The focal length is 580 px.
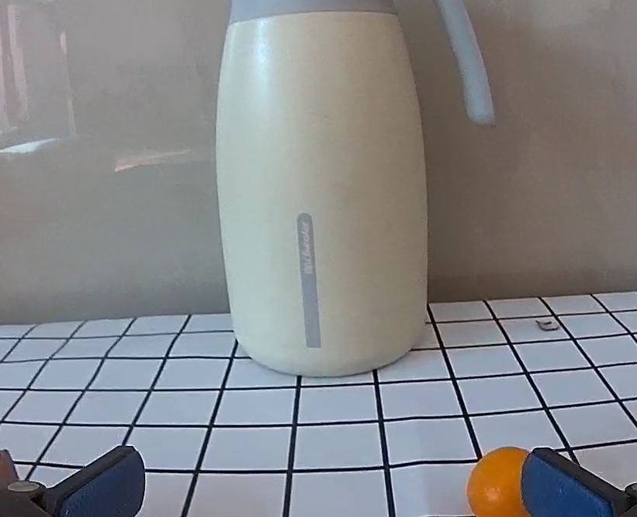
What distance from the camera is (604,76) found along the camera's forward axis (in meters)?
0.414

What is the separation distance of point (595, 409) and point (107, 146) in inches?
15.91

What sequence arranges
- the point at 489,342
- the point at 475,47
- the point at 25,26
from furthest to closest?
the point at 25,26, the point at 489,342, the point at 475,47

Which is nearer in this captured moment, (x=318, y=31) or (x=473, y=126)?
(x=318, y=31)

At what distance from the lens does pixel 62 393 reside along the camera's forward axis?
348 mm

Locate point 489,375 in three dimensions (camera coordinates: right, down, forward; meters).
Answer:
(0.106, 0.071, 0.340)

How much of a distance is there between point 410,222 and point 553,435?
5.90 inches

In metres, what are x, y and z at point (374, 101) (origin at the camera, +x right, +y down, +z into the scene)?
(0.031, -0.088, 0.312)

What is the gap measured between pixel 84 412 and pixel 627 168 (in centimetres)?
45.2

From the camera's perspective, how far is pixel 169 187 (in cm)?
45.5

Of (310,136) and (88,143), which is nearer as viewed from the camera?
(310,136)

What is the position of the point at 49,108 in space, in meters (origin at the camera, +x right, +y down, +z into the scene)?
(-0.226, -0.130, 0.438)

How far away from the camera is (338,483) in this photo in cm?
25.7

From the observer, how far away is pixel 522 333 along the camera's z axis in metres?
0.388

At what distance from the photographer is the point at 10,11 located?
16.29 inches

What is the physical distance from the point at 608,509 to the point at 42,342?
435 millimetres

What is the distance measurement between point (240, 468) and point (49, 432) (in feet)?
0.414

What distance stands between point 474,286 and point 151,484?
309 mm

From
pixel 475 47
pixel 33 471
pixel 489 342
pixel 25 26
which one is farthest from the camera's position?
pixel 25 26

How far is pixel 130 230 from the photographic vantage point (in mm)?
466

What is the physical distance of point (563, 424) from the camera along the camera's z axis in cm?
28.3

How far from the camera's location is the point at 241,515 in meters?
0.240
